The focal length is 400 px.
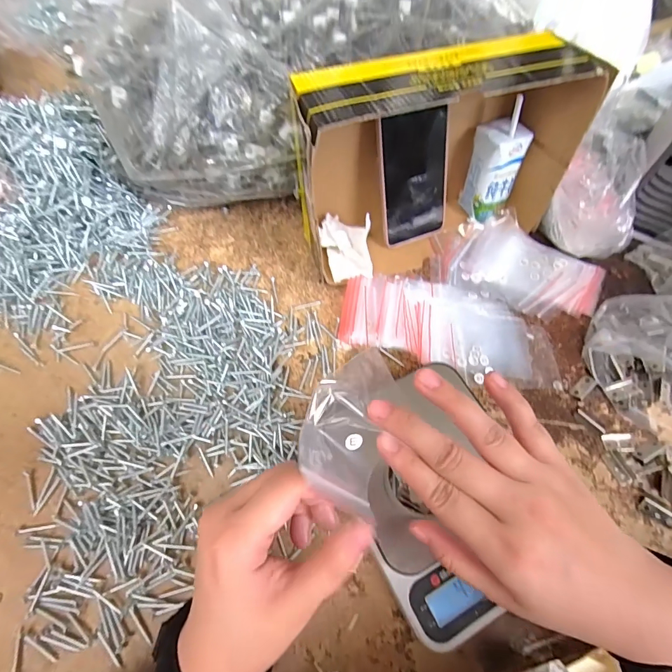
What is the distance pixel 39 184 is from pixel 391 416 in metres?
0.484

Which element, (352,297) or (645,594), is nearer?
(645,594)

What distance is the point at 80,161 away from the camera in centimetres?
46.2

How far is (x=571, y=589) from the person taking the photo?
0.609 feet

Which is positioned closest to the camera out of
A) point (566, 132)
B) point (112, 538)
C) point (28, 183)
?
point (112, 538)

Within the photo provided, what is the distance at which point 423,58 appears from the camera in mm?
353

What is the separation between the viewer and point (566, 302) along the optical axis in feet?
1.449

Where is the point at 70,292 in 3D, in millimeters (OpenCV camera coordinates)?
(-297, -49, 442)

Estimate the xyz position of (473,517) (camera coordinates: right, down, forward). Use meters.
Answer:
(0.067, 0.089, 0.194)

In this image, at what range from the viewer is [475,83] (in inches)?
12.81

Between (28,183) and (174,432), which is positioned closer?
(174,432)

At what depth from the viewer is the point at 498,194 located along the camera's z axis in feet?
1.544

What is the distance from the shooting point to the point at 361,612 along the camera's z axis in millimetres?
310

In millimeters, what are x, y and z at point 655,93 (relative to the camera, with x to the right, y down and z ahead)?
(477, -363, 591)

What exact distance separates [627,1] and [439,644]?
0.854m

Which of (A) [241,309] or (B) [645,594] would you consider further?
(A) [241,309]

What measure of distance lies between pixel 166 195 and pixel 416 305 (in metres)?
0.335

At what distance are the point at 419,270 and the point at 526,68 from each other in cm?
21.0

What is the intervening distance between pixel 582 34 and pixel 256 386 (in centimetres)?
67.4

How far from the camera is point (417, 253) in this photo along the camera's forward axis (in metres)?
0.478

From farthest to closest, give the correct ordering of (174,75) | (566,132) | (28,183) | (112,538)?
(28,183) > (566,132) > (174,75) > (112,538)

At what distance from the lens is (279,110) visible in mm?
377

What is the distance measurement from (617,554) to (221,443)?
0.296 meters
